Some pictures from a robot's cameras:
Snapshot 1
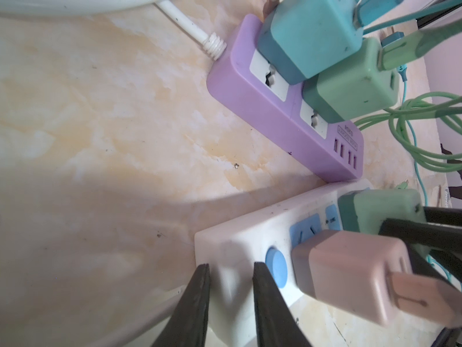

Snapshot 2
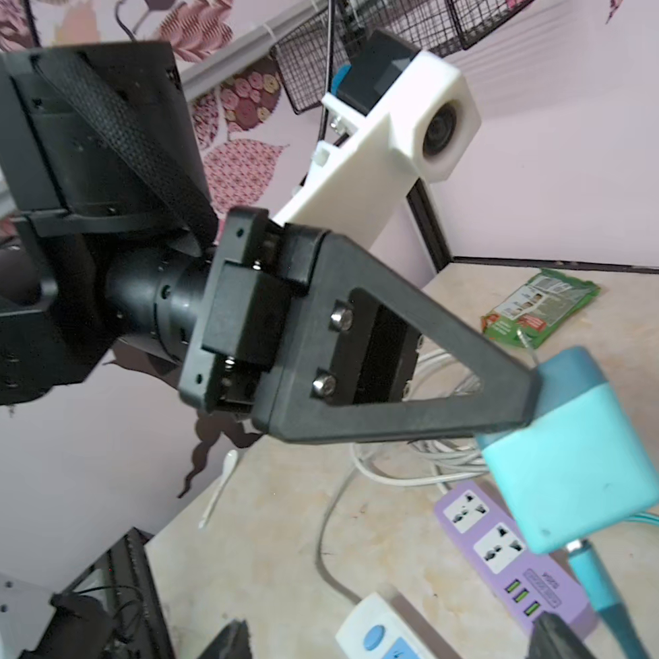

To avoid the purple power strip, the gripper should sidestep left.
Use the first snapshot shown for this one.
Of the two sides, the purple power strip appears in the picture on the right.
